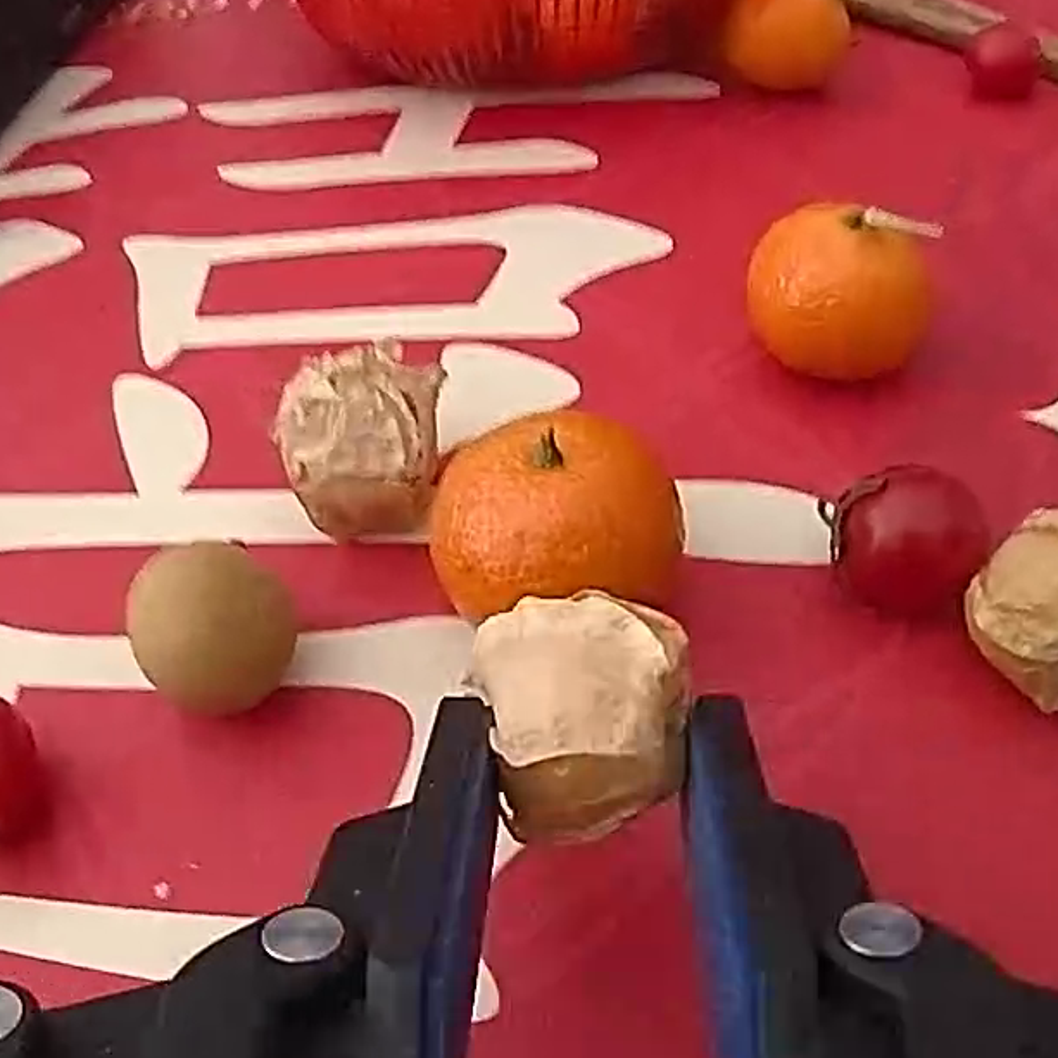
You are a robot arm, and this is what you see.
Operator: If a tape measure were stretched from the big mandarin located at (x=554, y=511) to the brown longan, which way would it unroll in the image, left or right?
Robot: left
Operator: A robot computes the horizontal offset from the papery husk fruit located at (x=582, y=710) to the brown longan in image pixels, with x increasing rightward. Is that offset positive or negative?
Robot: negative
